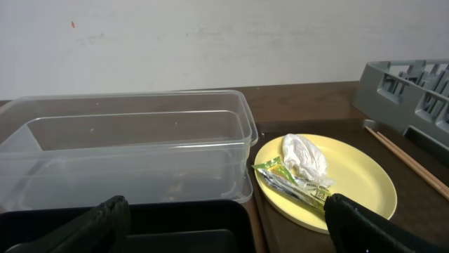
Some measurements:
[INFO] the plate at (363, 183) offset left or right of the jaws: Right by 19.6 centimeters.
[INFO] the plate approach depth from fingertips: 18.4 centimeters.
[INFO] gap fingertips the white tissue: 26.6 centimeters.
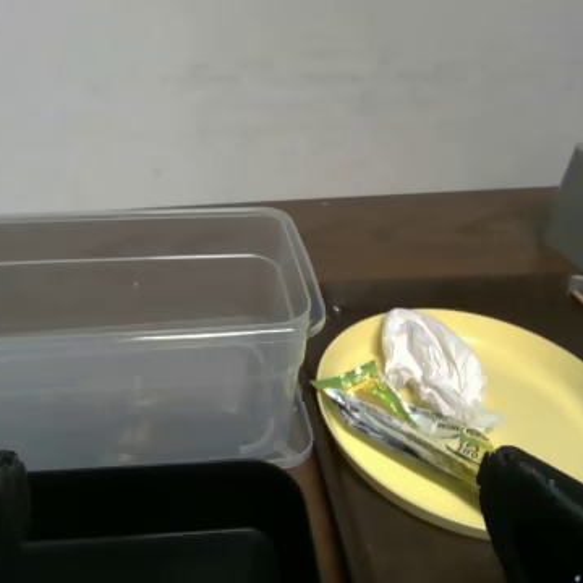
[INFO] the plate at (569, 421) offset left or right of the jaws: Right by 19.6 centimeters.
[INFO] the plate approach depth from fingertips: 18.4 centimeters.
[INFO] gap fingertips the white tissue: 26.6 centimeters.
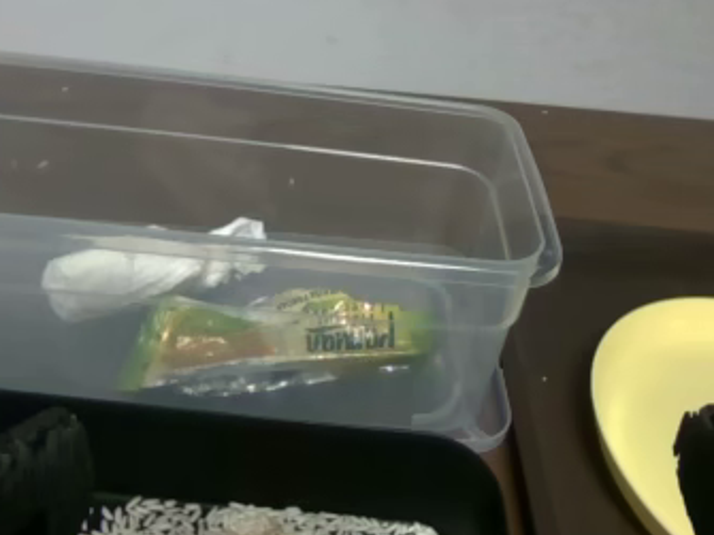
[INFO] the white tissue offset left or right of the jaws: Left by 10.2 centimeters.
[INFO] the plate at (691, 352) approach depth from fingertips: 21.7 centimeters.
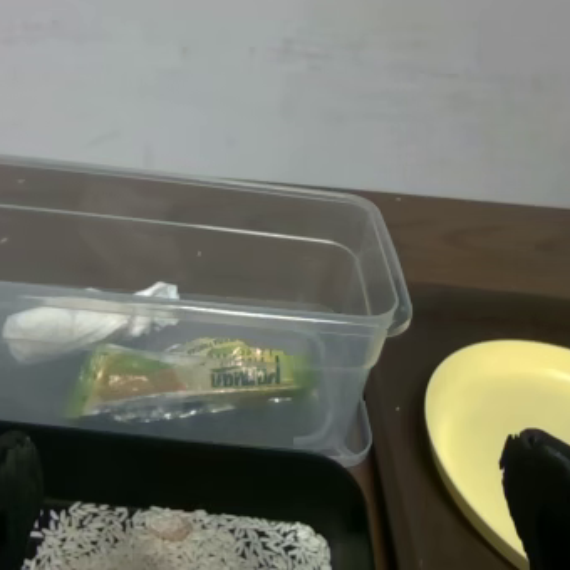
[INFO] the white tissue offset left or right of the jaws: Left by 10.2 centimeters.
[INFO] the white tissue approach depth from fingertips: 14.1 centimeters.
